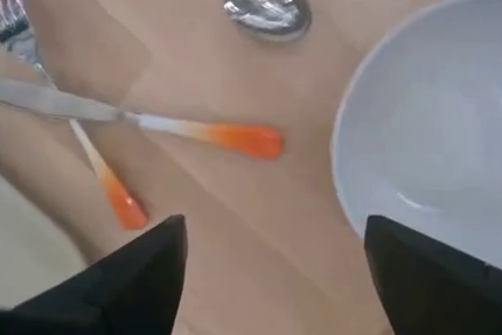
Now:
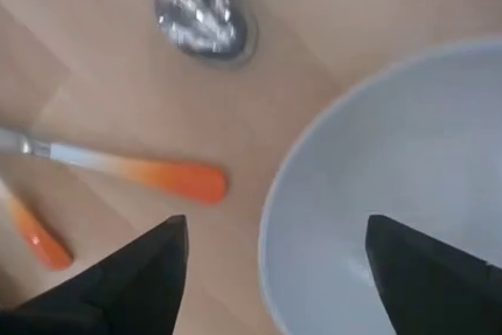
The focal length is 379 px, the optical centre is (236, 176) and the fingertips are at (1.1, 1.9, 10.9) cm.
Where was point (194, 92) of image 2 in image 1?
[256, 67]
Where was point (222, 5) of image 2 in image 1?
out of view
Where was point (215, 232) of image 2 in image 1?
[273, 186]
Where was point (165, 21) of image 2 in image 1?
[237, 10]
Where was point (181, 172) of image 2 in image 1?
[243, 132]
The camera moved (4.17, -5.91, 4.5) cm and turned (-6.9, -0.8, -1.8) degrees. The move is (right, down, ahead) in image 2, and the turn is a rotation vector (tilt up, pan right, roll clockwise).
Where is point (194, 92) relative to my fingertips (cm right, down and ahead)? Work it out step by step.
In image 1: (256, 67)
Lens distortion: small
Without the rotation = (256, 67) rotated by (6.9, 0.8, 1.8) degrees = (267, 16)
Parallax in y = 16 - 92 = -76 px
Pixels from centre = 16 - 176 = -160 px
Depth = (focal length * move down - pixels from centre * move ahead) / parallax = (379 * (-5.91) - (-160) * 4.5) / (-76) = (-2239.89 - (-720)) / (-76) = -1519.89 / (-76) = 20.0 cm
Right of the camera = (x - centre x) * depth / focal length = (194 - 236) * 20.0 / 379 = -2.2 cm
Down from the camera = (y - centre y) * depth / focal length = (92 - 176) * 20.0 / 379 = -4.4 cm
From the fingertips = (right, down, depth) - fingertips = (-2.2, -4.4, 20.0) - (1.1, 1.9, 10.9) = (-3.3, -6.3, 9.1) cm
Between the fingers? no
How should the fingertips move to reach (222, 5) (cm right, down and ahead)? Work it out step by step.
In image 1: out of view, so can't triangulate
Estimated depth ~ 16.8 cm
Right of the camera = (x - centre x) * depth / focal length = (222 - 236) * 16.8 / 379 = -0.6 cm
Down from the camera = (y - centre y) * depth / focal length = (5 - 176) * 16.8 / 379 = -7.6 cm
From the fingertips = (right, down, depth) - fingertips = (-0.6, -7.6, 16.8) - (1.1, 1.9, 10.9) = (-1.7, -9.5, 5.9) cm
Between the fingers? no
